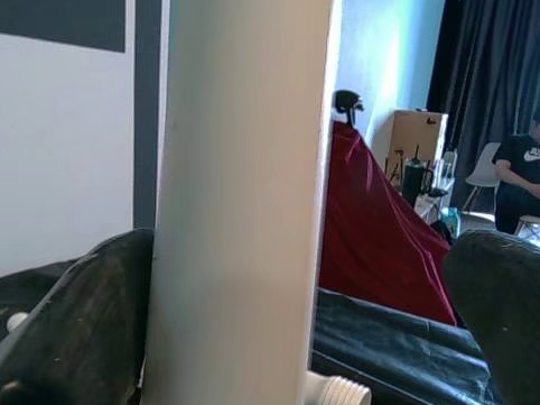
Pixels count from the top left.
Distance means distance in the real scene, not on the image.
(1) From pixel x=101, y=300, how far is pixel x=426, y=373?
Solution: 50.9 cm
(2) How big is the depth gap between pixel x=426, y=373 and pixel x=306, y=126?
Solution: 42.6 cm
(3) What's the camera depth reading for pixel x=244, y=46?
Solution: 7.4 cm
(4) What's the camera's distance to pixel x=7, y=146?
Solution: 67.5 cm
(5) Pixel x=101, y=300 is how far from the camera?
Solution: 6.9 cm
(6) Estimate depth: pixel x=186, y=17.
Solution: 8.0 cm
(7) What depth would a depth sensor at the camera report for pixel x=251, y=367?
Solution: 7.4 cm
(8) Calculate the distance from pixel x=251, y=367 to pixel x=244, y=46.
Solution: 5.2 cm
